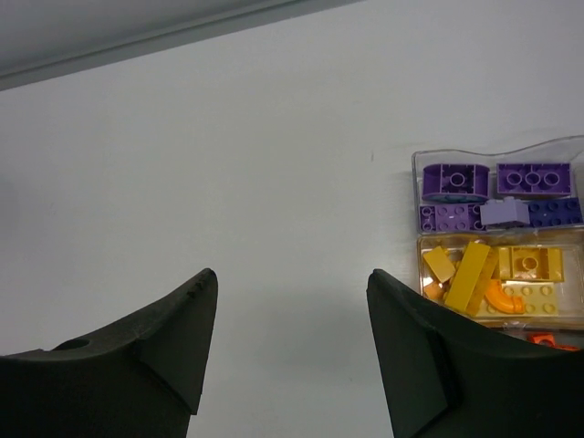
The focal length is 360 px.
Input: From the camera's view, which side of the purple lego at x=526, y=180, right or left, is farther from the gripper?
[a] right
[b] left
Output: [a] right
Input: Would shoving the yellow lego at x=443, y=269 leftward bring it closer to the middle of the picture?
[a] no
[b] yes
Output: [b] yes
